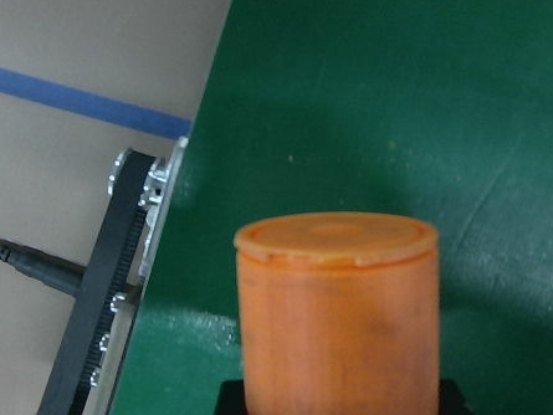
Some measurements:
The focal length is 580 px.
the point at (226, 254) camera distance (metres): 0.181
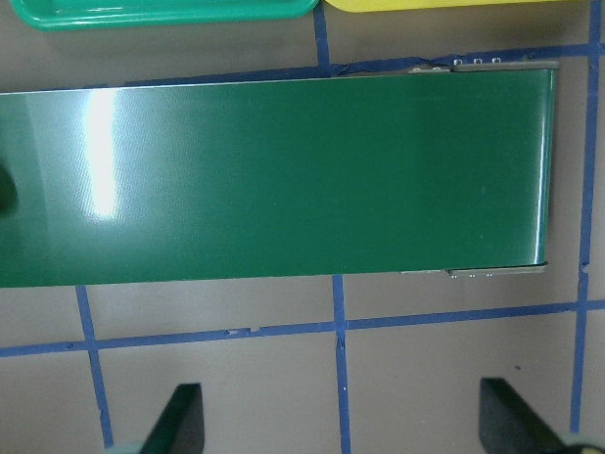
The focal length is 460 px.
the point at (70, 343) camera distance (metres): 0.449
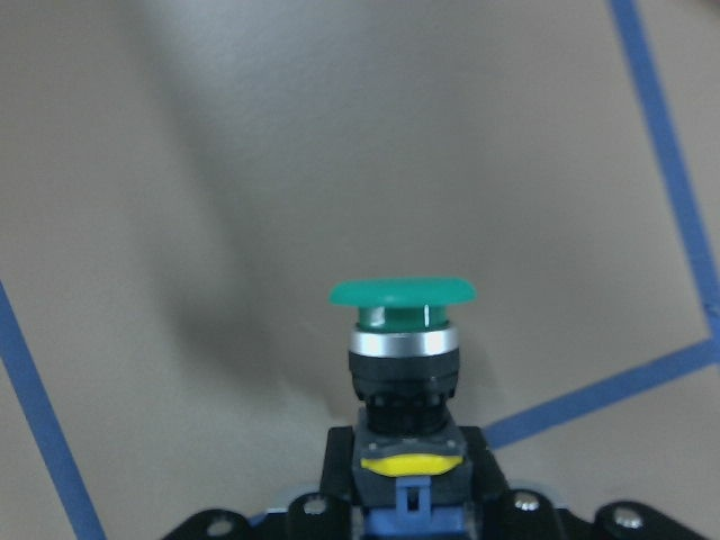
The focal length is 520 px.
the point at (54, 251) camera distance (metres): 0.181
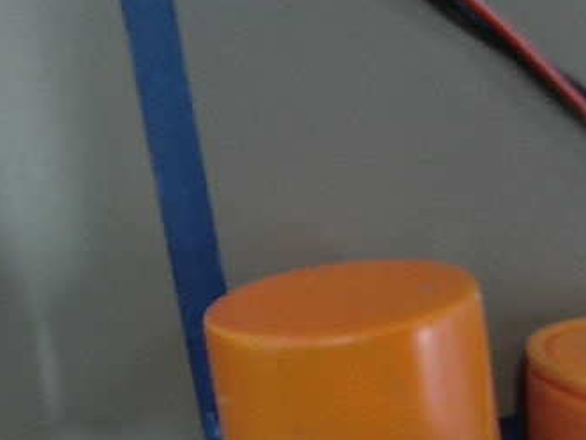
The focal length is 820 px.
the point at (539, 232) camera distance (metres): 0.173
